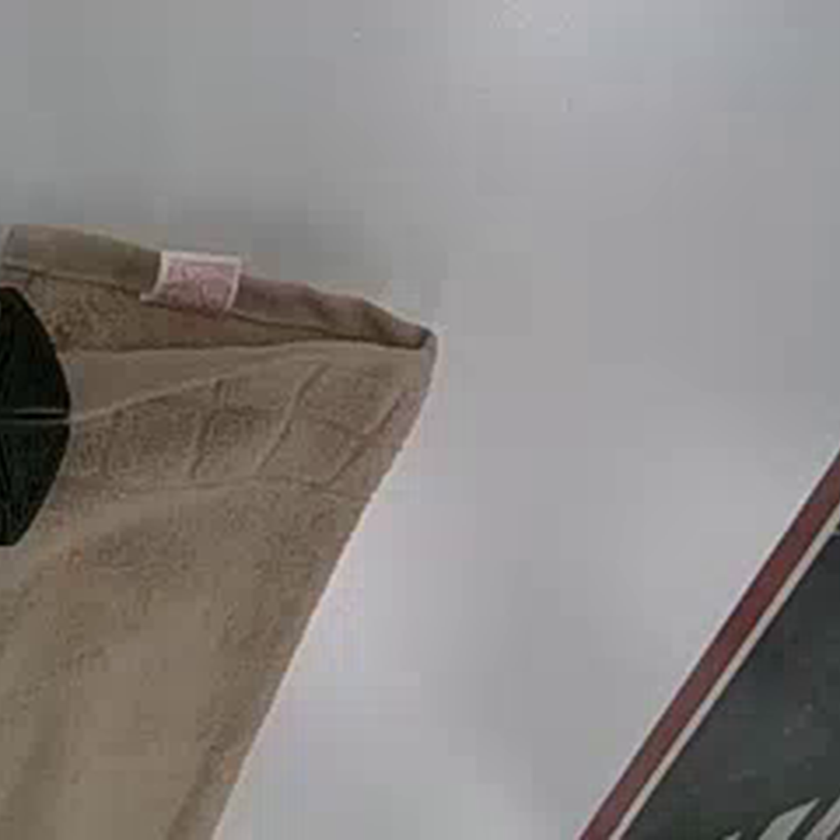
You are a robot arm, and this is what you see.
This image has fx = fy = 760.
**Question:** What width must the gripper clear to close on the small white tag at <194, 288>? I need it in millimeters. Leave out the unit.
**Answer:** 18

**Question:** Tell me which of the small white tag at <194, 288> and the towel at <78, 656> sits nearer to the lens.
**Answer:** small white tag

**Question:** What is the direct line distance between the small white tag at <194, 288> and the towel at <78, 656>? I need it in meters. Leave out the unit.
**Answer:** 0.152

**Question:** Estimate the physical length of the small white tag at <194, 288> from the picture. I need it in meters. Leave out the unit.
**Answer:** 0.025

